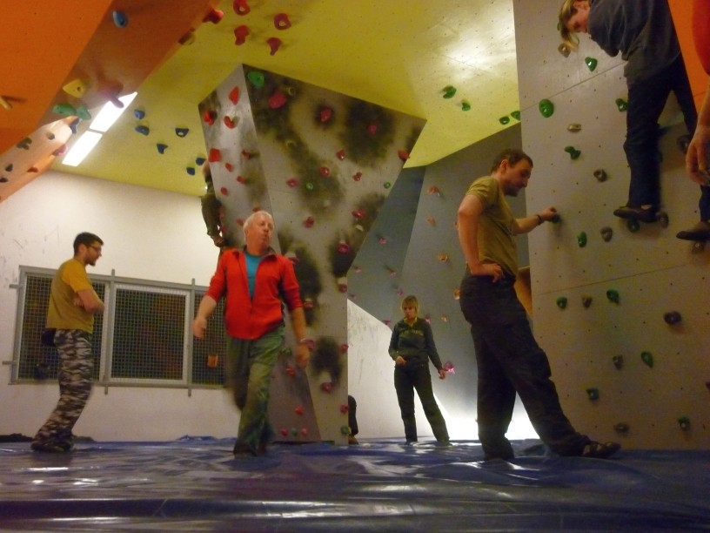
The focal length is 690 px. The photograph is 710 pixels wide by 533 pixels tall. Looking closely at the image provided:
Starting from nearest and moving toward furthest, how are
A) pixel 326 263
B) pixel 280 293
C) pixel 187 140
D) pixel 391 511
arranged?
1. pixel 391 511
2. pixel 280 293
3. pixel 326 263
4. pixel 187 140

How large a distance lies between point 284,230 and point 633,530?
5.13 meters

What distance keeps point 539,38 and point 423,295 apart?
4853 millimetres

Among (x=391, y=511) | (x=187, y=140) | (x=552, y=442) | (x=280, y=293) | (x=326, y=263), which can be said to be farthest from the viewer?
(x=187, y=140)

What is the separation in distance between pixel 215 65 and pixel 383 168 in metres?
1.97

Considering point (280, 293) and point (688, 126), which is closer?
point (688, 126)

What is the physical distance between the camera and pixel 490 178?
330 centimetres

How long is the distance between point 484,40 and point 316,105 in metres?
1.76

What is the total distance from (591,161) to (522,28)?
113 centimetres

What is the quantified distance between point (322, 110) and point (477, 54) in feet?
5.27

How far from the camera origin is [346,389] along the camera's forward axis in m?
6.48

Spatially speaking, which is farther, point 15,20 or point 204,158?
point 204,158

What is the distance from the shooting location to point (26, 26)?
4.30 metres

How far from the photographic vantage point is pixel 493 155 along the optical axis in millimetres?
8125

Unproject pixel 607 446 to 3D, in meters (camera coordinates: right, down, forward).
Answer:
(1.08, 0.77, 2.95)

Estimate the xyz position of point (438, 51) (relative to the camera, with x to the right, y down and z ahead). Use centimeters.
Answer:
(77, -198, 637)

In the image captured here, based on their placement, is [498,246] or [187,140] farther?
[187,140]

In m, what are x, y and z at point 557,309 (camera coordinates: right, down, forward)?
(1.17, 0.25, 3.98)

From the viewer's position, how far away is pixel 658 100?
335cm

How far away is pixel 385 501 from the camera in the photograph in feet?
6.06

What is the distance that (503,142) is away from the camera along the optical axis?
8.02m

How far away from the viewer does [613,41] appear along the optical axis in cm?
352

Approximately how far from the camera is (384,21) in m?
5.86
